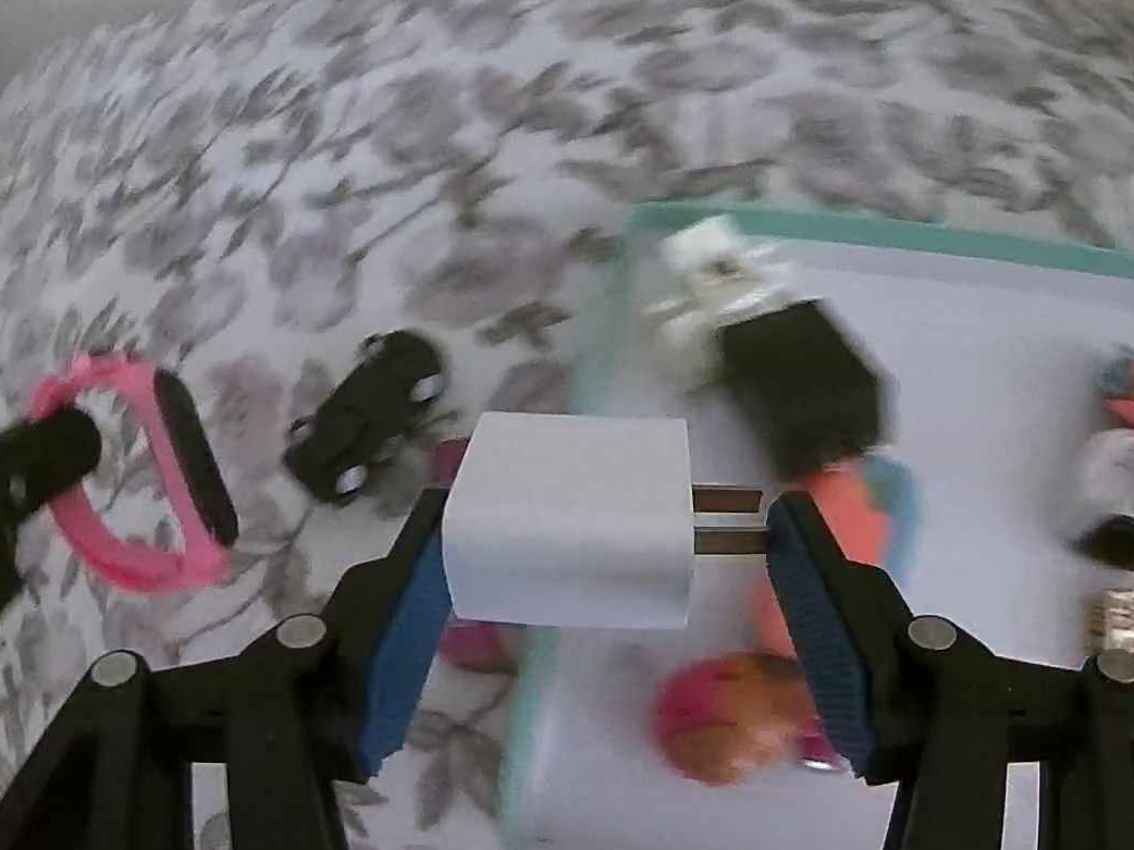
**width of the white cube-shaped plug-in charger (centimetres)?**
4.2 cm

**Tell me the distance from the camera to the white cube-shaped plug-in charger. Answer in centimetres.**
10.9 cm

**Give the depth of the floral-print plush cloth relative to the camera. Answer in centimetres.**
34.2 cm

